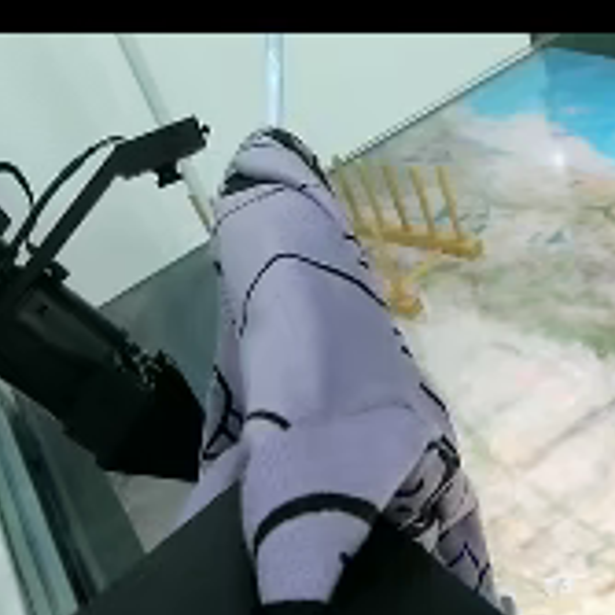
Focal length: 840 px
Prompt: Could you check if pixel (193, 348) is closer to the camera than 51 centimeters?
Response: No

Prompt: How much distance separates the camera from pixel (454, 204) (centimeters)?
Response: ~102.2 centimeters

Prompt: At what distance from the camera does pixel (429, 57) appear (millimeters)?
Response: ~1280 millimeters

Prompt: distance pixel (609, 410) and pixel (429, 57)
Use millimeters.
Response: ~768 millimeters

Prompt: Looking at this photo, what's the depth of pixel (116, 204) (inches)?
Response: ~45.4 inches

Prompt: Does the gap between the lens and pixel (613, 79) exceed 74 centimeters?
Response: Yes

